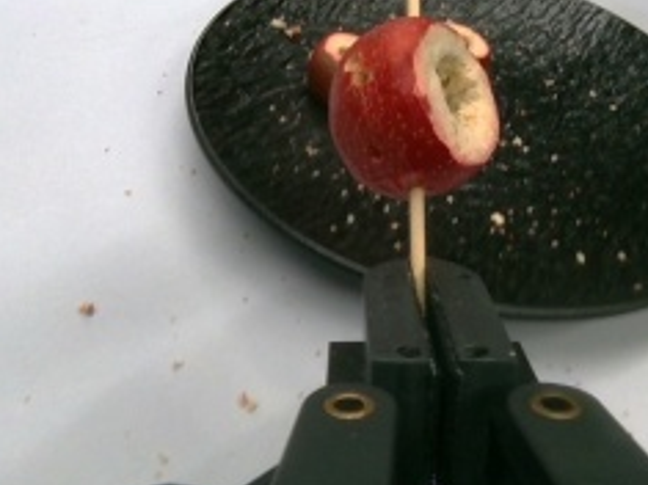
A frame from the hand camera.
(1) How far does the red cored fruit at (406, 108) sit from the black textured plate at (630, 194)?
A: 0.76 meters
B: 0.16 meters
C: 0.35 meters
D: 1.66 meters
Solution: B
(2) How far does point (246, 53) sit from point (368, 147)?
A: 0.16 meters
B: 0.28 meters
Solution: A
(3) How far does point (213, 343) sit from point (67, 73)?
A: 0.05 meters
B: 0.03 meters
C: 0.14 meters
D: 0.08 meters
Solution: C
(4) How far does point (376, 12) sit from point (594, 310)?
A: 0.10 meters
B: 0.06 meters
C: 0.30 meters
D: 0.18 meters
Solution: D
(5) what depth is the black textured plate at (630, 194) at
A: 0.21 meters
B: 0.35 meters
Solution: A
(6) Looking at this photo, what's the depth of the red cored fruit at (406, 108)?
A: 0.05 meters
B: 0.08 meters
Solution: B
(7) Need the farther of point (376, 12) and point (213, 343) from the camera.
A: point (213, 343)
B: point (376, 12)
Solution: B
(8) Tell me if point (368, 147) is beyond 0.2 meters from the camera.
A: Yes
B: No
Solution: B
